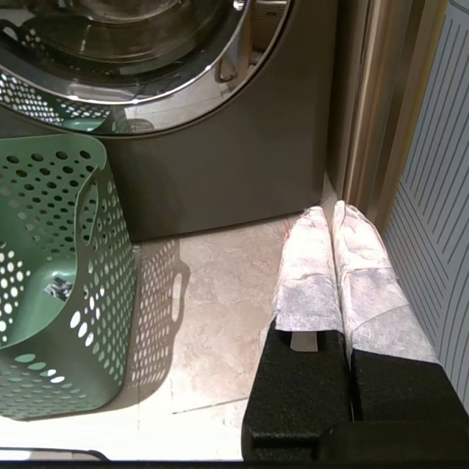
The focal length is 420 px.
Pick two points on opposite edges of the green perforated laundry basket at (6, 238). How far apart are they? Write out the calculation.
True size ≈ 42.8 cm
Edge pixels: (6, 139), (6, 416)
Size in the image = 416 - 139 = 277 px
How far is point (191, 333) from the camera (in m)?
0.786
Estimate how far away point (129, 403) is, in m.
0.701
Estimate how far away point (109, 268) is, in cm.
65.0
